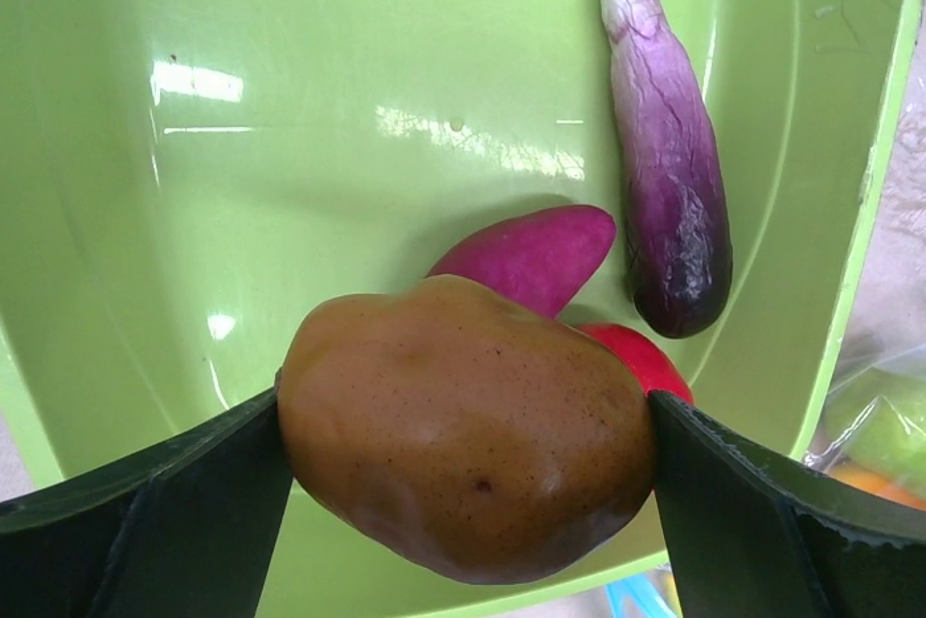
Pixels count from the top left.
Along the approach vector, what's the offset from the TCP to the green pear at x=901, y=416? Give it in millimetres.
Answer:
63mm
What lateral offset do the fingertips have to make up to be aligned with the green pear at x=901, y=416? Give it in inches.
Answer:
right 8.0in
